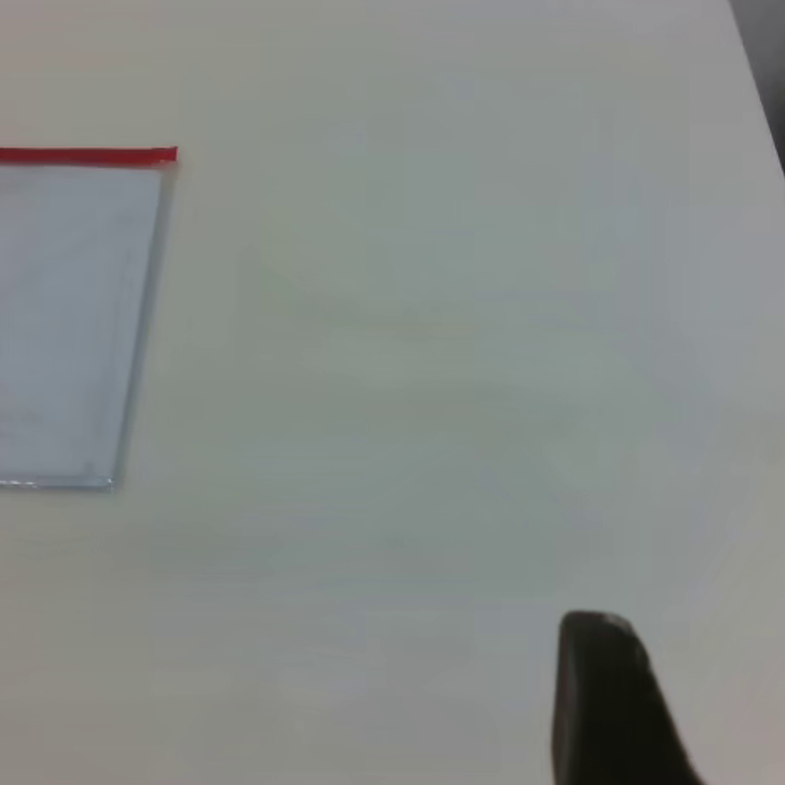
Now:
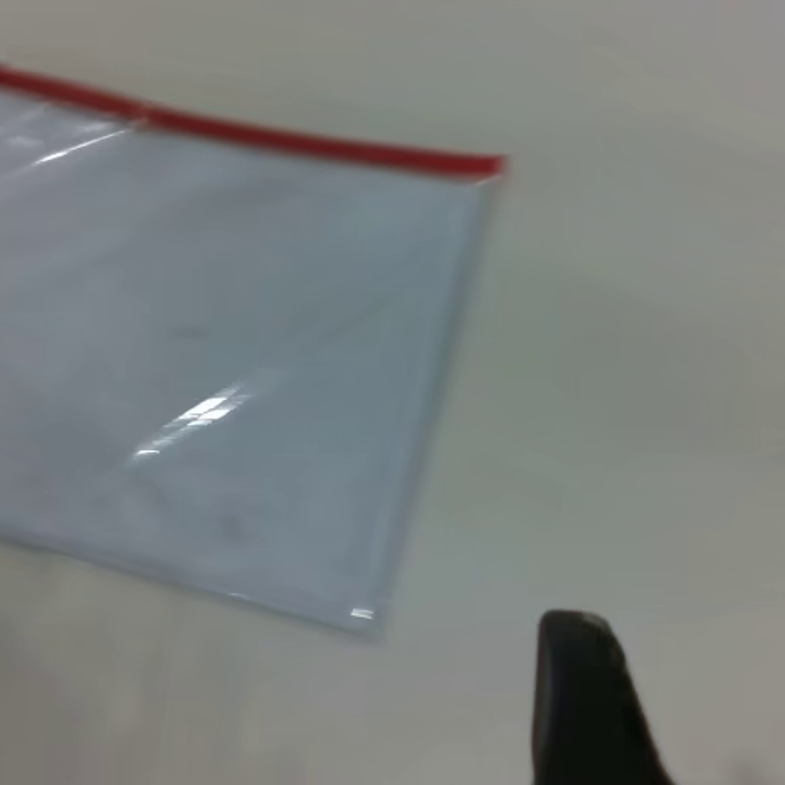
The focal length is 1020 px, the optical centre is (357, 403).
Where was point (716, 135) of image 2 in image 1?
[328, 130]
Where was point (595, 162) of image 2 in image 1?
[246, 153]
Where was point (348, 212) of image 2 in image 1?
[57, 197]
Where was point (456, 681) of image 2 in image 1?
[187, 510]
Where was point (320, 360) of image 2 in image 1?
[47, 303]
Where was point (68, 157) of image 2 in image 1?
out of view
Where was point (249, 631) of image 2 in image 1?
[9, 506]
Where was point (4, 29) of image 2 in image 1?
out of view
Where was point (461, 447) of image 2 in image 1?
[170, 351]
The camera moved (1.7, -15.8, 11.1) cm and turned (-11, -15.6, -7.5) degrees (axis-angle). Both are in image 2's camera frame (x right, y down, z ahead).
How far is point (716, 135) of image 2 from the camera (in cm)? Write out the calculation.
In image 1: (328, 130)
Lens distortion: small
With the camera's turn undone = (328, 130) rotated by (11, 15.6, 7.5) degrees = (674, -92)
Parallax in y = -92 - 135 = -227 px
Pixels from centre = -92 - 403 = -495 px
Depth = (focal length * move down - pixels from centre * move ahead) / parallax = (1020 * (-15.8) - (-495) * 11.1) / (-227) = (-16116 - (-5494.5)) / (-227) = -10621.5 / (-227) = 46.8 cm
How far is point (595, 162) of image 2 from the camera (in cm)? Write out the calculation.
In image 1: (246, 153)
Lens distortion: small
With the camera's turn undone = (246, 153) rotated by (11, 15.6, 7.5) degrees = (578, -68)
Parallax in y = -68 - 162 = -230 px
Pixels from centre = -68 - 403 = -471 px
Depth = (focal length * move down - pixels from centre * move ahead) / parallax = (1020 * (-15.8) - (-471) * 11.1) / (-230) = (-16116 - (-5228.1)) / (-230) = -10887.9 / (-230) = 47.3 cm
